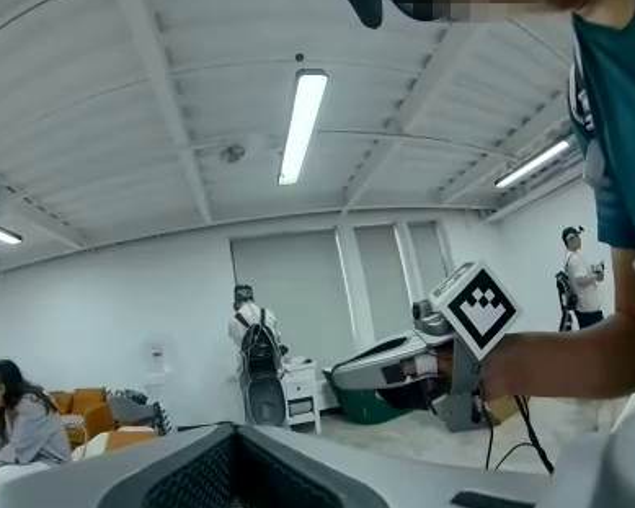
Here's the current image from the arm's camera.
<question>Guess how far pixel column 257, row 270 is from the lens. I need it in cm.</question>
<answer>353.2 centimeters</answer>
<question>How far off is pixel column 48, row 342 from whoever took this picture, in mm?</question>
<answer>2064 millimeters</answer>
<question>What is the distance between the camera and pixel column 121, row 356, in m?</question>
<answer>2.428 meters</answer>
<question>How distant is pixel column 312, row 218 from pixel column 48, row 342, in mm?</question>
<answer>4612 millimeters</answer>
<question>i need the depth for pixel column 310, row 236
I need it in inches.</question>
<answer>156.1 inches</answer>
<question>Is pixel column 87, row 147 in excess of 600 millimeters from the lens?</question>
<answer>yep</answer>
